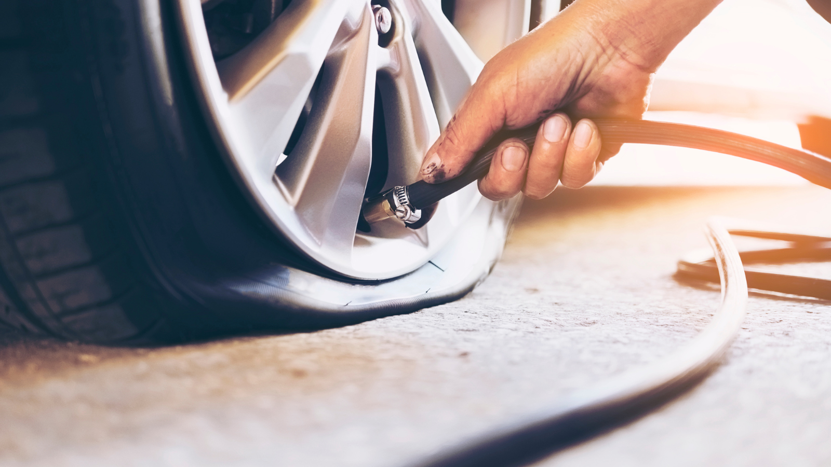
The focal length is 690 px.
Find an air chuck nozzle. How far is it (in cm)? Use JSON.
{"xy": [396, 208], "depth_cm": 40.4}
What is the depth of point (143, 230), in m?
0.291
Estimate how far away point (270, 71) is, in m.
0.336
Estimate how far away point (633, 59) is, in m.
0.397
